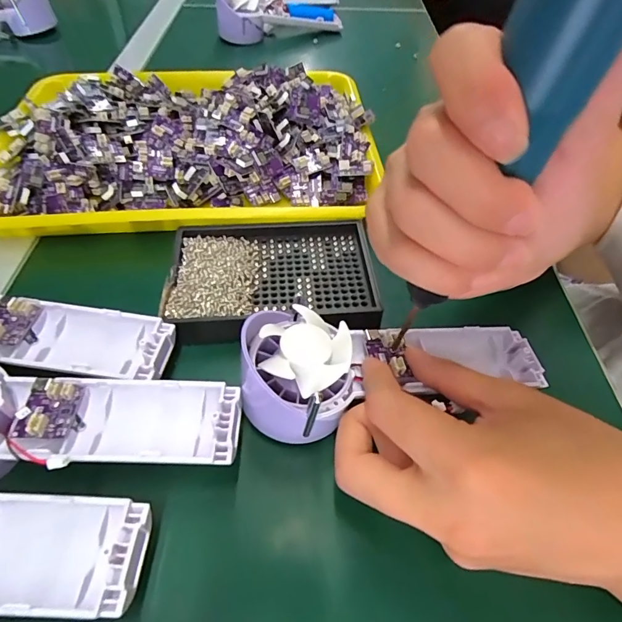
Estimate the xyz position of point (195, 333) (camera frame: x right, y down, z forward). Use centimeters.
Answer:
(-7.2, 1.4, 26.1)

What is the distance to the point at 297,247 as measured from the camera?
309mm

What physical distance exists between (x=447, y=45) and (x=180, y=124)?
11.14 inches

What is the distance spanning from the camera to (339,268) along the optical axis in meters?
0.30

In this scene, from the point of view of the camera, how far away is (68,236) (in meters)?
0.33

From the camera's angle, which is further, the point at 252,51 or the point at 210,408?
the point at 252,51

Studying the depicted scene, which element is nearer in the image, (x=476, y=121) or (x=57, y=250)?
(x=476, y=121)

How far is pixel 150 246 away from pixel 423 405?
0.835 feet

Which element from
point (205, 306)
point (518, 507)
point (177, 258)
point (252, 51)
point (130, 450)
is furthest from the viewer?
point (252, 51)

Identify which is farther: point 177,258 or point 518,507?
point 177,258

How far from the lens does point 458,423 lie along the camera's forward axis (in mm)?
165

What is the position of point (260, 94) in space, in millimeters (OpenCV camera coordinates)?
(-47, -199, 384)

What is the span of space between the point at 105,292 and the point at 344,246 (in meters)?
0.19

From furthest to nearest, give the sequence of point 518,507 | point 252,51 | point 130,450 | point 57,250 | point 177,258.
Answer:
point 252,51
point 57,250
point 177,258
point 130,450
point 518,507

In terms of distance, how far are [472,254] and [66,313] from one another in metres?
0.23

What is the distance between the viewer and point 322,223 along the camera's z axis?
315 millimetres

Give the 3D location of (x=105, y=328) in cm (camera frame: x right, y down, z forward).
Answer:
(-12.4, 1.1, 25.1)

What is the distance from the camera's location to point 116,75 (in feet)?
1.42

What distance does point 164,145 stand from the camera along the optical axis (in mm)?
354

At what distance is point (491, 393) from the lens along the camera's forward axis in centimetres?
19.3

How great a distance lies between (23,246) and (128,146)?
0.383 feet

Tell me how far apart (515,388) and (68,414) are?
0.22 meters

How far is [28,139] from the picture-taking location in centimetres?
34.9
